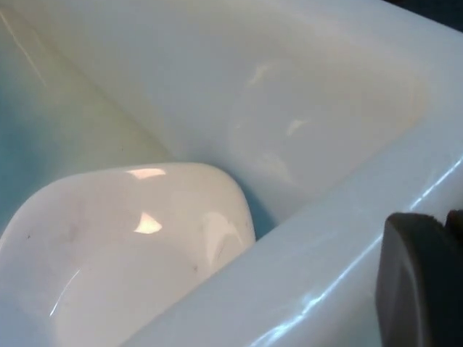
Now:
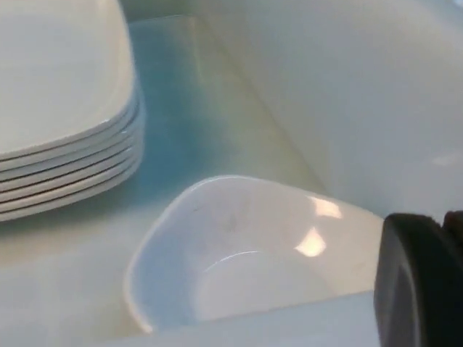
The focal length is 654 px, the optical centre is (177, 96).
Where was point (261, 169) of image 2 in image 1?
[100, 151]
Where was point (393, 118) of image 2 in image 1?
[179, 67]
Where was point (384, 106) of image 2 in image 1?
[167, 58]
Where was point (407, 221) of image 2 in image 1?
on the gripper
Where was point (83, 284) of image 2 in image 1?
out of view
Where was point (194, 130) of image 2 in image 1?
[26, 134]
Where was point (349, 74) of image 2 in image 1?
[131, 33]
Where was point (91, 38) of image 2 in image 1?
out of view
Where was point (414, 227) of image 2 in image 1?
on the gripper
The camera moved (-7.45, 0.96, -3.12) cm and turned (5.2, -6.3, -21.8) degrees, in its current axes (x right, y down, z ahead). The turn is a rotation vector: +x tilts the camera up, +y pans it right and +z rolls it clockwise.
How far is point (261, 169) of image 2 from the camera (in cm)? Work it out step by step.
Same point in image 1: (100, 151)
Lens distortion: small
Corrected for the turn = (100, 151) rotated by (-5.2, 6.3, 21.8) degrees = (144, 190)
Shift in x = 144 - 261 = -117 px
Pixels from centre = 144 - 177 = -33 px
Depth = (focal length * move right - pixels from centre * move ahead) / shift = (654 * (-7.45) - (-33) * (-3.12)) / (-117) = (-4872.3 - 102.96) / (-117) = -4975.26 / (-117) = 42.5 cm
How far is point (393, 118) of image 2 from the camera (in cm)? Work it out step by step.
Same point in image 1: (179, 67)
Lens distortion: small
Corrected for the turn = (179, 67) rotated by (-5.2, 6.3, 21.8) degrees = (249, 141)
Shift in x = 249 - 393 = -144 px
Pixels from centre = 249 - 177 = 72 px
Depth = (focal length * move right - pixels from centre * move ahead) / shift = (654 * (-7.45) - 72 * (-3.12)) / (-144) = (-4872.3 - (-224.64)) / (-144) = -4647.66 / (-144) = 32.3 cm
